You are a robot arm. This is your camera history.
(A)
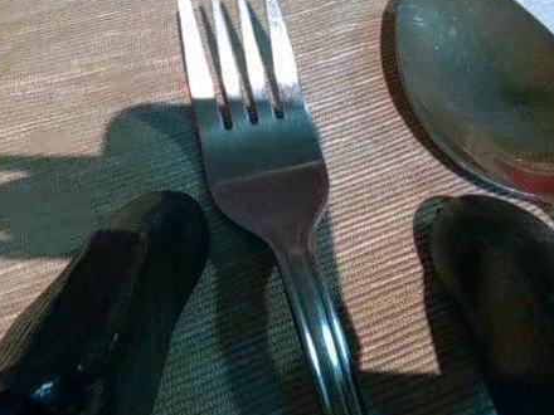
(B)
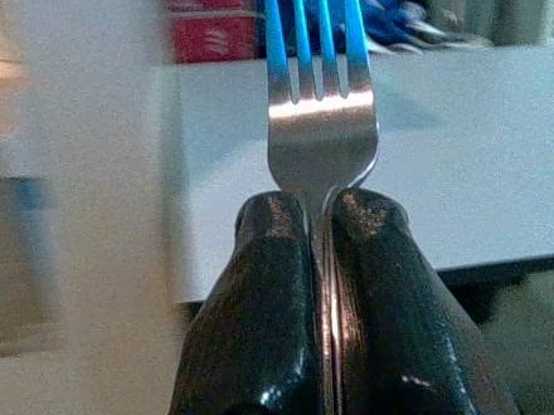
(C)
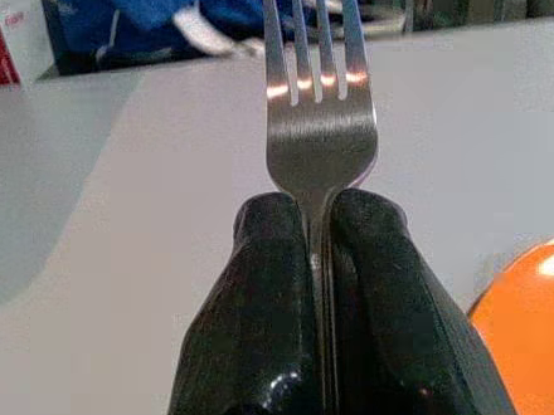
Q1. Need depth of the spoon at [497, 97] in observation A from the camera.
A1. about 4.6 in

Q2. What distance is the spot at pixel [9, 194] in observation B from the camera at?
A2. about 15.2 in

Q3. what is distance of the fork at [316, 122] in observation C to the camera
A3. about 4.7 in

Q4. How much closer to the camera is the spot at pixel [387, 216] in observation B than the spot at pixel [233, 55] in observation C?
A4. 24.9 in

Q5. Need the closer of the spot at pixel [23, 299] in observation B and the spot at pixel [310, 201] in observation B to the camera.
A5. the spot at pixel [310, 201] in observation B

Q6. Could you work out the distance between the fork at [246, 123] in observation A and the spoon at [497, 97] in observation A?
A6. about 2.3 in

